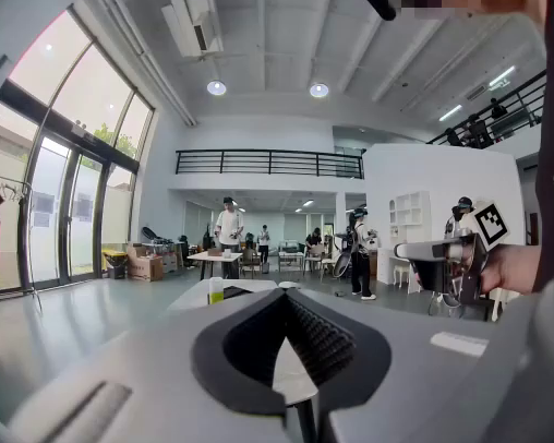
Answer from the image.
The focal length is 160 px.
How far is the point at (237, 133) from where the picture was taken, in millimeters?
Roughly 4874 mm.

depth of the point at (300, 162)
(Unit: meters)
Roughly 4.894 m.

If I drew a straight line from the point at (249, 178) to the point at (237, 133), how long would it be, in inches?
Roughly 67.4 in.

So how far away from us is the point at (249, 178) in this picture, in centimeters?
Roughly 461.4 cm.

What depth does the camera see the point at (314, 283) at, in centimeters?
Roughly 351.3 cm.

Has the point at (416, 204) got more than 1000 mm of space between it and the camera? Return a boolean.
True

